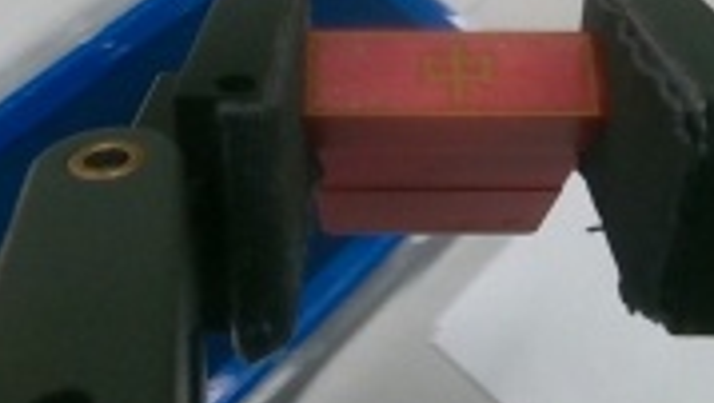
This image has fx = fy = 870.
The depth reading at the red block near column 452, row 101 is 10 cm.
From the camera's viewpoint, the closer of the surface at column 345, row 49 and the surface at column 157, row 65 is the surface at column 345, row 49.
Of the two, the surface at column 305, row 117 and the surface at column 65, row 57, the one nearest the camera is the surface at column 305, row 117.
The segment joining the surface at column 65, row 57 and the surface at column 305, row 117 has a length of 11 cm.
